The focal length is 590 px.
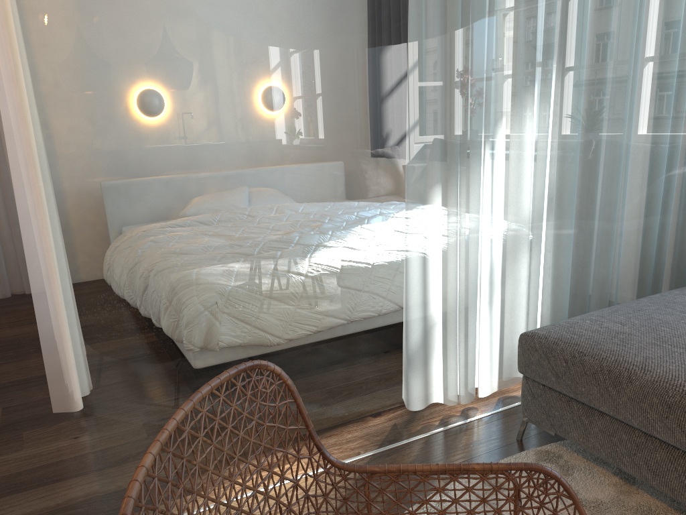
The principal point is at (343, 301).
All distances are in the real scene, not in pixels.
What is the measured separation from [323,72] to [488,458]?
130 cm

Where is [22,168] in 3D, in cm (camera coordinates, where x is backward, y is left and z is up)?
(-206, 112, 46)

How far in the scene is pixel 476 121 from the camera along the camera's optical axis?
189 centimetres

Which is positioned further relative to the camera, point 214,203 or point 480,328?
point 480,328

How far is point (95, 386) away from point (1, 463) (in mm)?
855

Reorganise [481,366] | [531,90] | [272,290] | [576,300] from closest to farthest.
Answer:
[272,290] → [531,90] → [481,366] → [576,300]

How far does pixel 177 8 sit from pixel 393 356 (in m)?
1.18

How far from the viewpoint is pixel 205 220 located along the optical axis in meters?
1.57

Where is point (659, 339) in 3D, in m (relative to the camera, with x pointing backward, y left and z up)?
(-1.72, -0.92, -0.11)

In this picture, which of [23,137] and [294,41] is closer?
[294,41]

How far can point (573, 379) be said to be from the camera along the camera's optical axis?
1.75 metres

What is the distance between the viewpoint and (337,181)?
5.63ft

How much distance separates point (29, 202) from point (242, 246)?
0.98 meters

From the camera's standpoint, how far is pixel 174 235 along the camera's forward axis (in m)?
1.54

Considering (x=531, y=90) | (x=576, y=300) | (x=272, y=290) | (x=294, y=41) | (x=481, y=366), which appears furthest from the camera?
(x=576, y=300)

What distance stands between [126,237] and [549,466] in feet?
4.70

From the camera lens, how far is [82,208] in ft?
4.67

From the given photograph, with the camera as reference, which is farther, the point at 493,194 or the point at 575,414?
the point at 493,194

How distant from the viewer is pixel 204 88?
58.5 inches

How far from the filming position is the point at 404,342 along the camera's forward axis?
77.6 inches

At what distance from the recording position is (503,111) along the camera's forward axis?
1.93 meters

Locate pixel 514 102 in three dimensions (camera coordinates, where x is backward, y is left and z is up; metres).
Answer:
(-1.94, -0.56, 0.65)

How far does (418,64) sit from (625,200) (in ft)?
3.55
